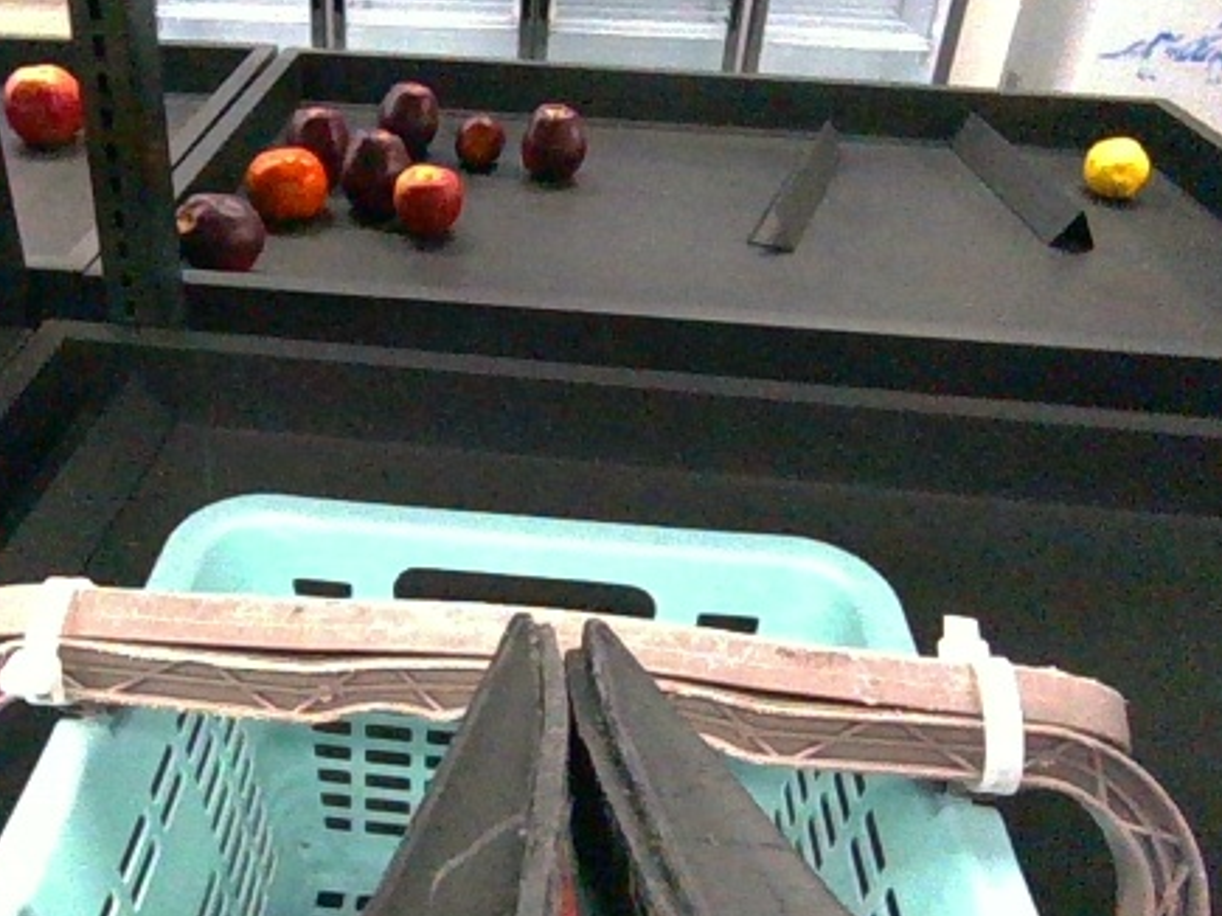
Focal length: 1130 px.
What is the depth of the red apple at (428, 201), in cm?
120.7
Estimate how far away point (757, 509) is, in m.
0.792
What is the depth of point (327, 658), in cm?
24.5
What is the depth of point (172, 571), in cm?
43.4
